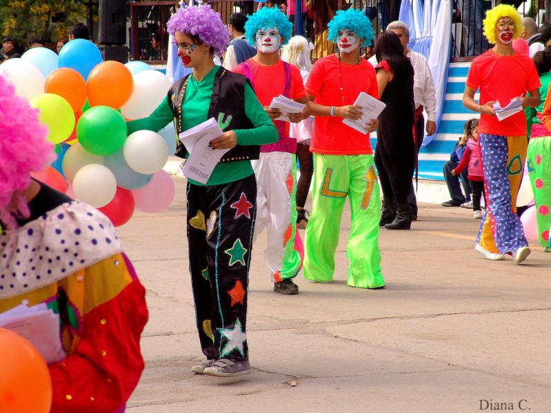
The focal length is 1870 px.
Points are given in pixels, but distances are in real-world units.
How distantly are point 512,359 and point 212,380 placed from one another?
1771 millimetres

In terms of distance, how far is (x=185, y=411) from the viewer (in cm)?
823

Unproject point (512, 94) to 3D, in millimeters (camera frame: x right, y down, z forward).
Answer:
(2053, -967, 16156)

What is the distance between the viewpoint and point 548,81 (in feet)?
57.5

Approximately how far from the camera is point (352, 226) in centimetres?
1429

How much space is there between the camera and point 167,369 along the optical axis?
31.4ft

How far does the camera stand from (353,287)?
46.8 feet

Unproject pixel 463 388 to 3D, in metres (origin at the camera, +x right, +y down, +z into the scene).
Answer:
(0.90, 0.87, 8.96)

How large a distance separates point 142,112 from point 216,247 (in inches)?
63.6

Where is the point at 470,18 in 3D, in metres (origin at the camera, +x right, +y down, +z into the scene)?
(2.79, -2.69, 26.66)

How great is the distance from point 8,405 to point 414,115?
17.3 metres

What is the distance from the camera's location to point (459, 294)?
44.8ft

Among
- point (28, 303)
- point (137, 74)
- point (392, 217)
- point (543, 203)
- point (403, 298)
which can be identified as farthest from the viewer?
point (392, 217)

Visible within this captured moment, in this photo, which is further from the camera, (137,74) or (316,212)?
(316,212)

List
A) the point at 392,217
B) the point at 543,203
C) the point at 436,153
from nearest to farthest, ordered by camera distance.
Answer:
the point at 543,203 → the point at 392,217 → the point at 436,153

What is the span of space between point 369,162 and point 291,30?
1.18m

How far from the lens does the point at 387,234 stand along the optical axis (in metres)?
20.0

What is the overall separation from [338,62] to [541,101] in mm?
3408

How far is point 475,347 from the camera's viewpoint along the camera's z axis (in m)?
10.6

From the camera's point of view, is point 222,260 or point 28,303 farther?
point 222,260

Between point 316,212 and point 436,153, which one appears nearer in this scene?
point 316,212

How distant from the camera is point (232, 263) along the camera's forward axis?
9.32 metres

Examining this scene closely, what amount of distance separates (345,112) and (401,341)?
3.42m
